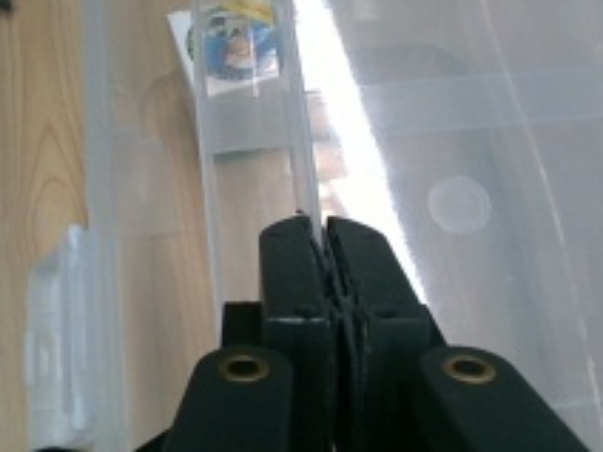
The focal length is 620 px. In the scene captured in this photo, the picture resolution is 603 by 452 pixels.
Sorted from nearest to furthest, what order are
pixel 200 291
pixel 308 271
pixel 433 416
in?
pixel 433 416 → pixel 308 271 → pixel 200 291

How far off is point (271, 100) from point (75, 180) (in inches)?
4.41

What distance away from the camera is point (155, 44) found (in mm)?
323

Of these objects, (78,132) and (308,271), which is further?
(78,132)

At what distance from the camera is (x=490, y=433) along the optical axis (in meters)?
0.064

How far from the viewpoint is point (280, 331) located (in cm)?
8.0

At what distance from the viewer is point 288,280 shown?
9.0cm

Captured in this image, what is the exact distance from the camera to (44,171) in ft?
0.968

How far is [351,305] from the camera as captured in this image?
0.087m

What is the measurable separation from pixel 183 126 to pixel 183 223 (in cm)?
5.2

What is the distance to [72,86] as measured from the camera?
0.313 metres

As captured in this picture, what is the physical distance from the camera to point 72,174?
29.6 centimetres

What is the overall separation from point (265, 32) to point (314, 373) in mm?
202

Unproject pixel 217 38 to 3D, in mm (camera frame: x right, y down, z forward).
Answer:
(-35, -78, 257)

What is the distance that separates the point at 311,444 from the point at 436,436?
0.019m

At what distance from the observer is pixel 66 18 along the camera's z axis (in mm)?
327

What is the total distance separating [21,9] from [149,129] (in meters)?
0.104

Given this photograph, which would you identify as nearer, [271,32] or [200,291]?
[271,32]

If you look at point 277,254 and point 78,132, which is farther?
point 78,132

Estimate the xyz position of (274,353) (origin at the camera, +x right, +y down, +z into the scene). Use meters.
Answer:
(-0.003, 0.016, 0.076)

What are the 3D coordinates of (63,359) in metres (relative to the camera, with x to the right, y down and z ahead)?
(-0.082, 0.046, 0.207)

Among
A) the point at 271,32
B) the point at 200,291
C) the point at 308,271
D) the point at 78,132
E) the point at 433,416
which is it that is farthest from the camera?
the point at 78,132

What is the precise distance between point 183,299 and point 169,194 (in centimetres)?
5.3
